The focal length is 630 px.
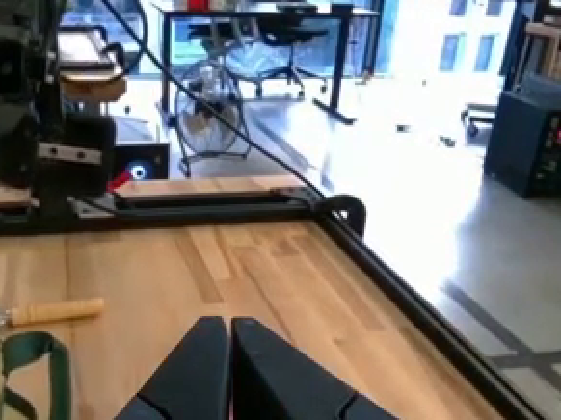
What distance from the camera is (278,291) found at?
27.87 inches

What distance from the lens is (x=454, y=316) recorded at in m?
2.27

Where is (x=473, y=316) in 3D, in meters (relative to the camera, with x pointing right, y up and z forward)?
(0.654, -0.374, 2.286)

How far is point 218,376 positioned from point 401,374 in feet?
1.77

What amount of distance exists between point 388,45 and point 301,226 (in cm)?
442.9

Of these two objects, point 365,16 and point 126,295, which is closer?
point 126,295

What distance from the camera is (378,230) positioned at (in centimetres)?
286.6

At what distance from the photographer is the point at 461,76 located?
5.18 meters

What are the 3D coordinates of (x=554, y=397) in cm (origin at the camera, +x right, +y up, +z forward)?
(77.8, -54.5, 192.2)

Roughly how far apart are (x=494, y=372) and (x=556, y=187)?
3.11 metres

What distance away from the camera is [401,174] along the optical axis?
357.5 centimetres

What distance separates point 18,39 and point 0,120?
0.06 metres

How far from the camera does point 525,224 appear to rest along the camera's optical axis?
10.196 feet

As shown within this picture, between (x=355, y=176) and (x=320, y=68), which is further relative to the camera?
(x=320, y=68)

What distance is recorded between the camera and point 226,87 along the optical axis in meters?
4.20

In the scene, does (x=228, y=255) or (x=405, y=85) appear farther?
(x=405, y=85)

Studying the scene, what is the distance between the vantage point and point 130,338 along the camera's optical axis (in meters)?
0.59

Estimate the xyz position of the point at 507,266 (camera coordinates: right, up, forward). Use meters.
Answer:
(0.896, -0.233, 2.683)

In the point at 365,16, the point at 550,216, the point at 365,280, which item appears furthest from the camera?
the point at 365,16

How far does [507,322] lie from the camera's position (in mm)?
2285

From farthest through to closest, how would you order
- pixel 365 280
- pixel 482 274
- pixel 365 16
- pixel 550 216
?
pixel 365 16
pixel 550 216
pixel 482 274
pixel 365 280

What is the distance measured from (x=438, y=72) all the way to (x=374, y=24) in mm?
630

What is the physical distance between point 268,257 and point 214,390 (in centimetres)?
70.7
